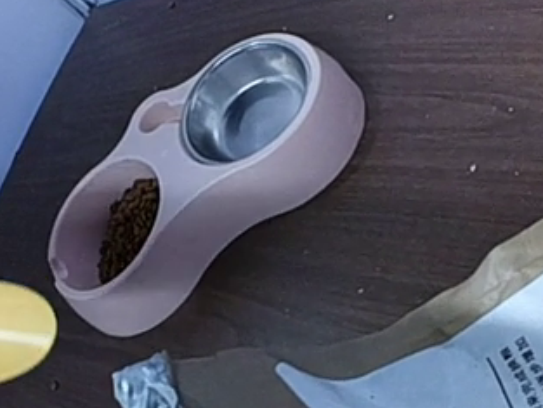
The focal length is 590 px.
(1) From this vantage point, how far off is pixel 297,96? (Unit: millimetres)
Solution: About 478 millimetres.
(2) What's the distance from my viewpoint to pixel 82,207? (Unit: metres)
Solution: About 0.516 metres.
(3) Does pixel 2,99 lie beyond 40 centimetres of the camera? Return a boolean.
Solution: True
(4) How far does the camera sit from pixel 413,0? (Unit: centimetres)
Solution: About 49.1 centimetres.
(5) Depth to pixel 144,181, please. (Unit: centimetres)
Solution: About 50.1 centimetres.
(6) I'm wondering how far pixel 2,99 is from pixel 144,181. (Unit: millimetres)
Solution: About 405 millimetres.
